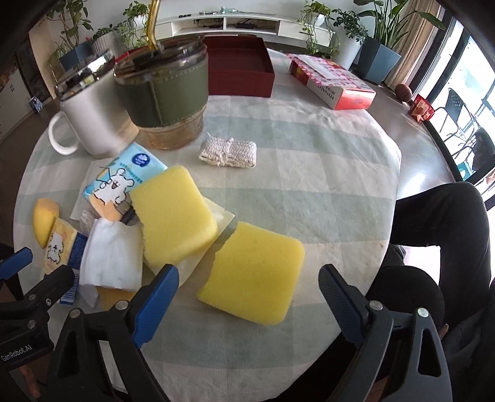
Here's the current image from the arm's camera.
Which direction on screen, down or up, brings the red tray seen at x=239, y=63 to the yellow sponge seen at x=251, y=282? down
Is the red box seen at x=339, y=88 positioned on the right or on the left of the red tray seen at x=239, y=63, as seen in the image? right
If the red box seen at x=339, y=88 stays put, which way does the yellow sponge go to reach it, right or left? right
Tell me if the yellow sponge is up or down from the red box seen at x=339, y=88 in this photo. down
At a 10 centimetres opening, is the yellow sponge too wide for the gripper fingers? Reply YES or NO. NO
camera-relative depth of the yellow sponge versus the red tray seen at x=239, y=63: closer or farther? closer
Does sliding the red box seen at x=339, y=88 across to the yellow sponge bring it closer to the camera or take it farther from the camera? closer
